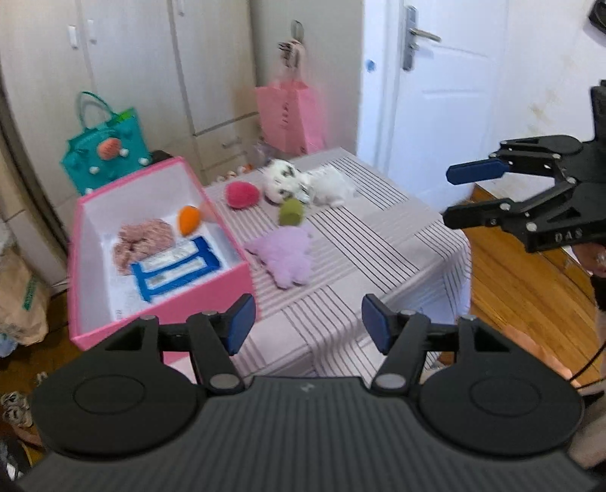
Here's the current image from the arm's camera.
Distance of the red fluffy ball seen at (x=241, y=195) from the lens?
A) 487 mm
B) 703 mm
A)
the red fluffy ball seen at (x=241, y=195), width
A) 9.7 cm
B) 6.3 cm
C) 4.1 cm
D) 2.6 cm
B)
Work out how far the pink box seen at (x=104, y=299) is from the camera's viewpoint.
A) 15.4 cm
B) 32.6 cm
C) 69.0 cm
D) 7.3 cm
B)
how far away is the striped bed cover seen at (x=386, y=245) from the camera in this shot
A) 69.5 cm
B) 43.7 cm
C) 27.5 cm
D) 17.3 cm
B)
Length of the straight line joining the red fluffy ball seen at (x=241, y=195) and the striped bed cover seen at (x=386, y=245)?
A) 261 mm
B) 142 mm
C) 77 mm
A)
